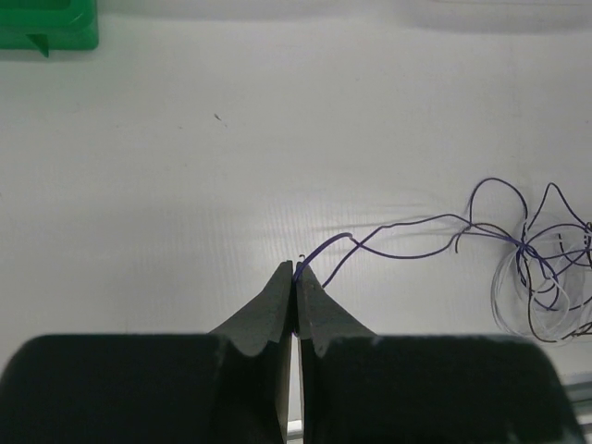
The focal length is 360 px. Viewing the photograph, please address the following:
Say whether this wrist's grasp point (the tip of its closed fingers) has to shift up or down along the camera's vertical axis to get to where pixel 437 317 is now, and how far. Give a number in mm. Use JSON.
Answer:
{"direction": "down", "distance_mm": 63}

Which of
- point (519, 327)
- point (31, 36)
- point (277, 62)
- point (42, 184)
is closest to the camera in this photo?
point (31, 36)

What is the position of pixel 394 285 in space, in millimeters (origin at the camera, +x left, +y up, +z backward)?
(-103, -49, -334)

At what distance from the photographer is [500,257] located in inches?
13.74

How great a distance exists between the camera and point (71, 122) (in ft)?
0.996

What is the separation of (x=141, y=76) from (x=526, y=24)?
1.271ft

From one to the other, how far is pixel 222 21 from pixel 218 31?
10 mm

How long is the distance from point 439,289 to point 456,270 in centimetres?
2.5

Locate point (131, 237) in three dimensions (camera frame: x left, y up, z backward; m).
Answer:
(0.127, -0.004, -0.306)

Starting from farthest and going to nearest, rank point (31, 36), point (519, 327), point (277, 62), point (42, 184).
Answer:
point (519, 327)
point (277, 62)
point (42, 184)
point (31, 36)

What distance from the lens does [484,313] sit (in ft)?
1.132

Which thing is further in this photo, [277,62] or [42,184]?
[277,62]

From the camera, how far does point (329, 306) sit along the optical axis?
0.095 meters

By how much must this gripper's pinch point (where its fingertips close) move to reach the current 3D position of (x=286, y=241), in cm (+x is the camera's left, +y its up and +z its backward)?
(-0.3, 0.9, -17.3)

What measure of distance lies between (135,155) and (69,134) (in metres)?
0.055

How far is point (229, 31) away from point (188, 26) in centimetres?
3.6

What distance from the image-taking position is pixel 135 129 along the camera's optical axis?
1.016 ft

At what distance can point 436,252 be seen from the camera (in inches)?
13.39

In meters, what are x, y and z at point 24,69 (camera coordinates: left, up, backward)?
(0.213, 0.136, -0.301)

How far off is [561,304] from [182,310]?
0.372 m

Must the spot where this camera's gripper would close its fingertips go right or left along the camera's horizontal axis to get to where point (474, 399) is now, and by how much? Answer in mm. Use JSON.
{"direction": "right", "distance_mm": 17}

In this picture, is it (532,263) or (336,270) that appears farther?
(532,263)

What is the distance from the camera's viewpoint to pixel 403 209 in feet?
1.108

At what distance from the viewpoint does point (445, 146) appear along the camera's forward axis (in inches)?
13.61

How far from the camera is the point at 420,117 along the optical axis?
0.343 m

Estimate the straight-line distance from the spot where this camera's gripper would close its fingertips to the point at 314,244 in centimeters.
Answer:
17.8

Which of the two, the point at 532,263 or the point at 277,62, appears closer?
the point at 277,62
